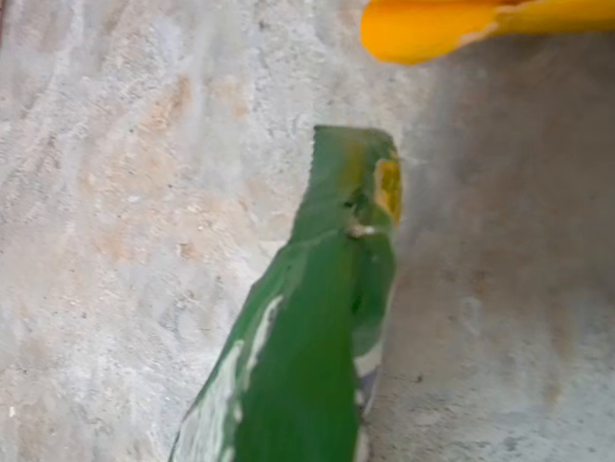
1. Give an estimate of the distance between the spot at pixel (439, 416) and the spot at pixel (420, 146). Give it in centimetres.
7.9cm
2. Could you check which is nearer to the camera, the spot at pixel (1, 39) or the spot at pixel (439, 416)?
the spot at pixel (439, 416)
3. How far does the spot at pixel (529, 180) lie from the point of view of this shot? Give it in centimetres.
16.1cm
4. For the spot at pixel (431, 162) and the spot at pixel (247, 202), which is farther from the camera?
the spot at pixel (247, 202)
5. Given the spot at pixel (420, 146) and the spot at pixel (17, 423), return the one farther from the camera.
the spot at pixel (17, 423)
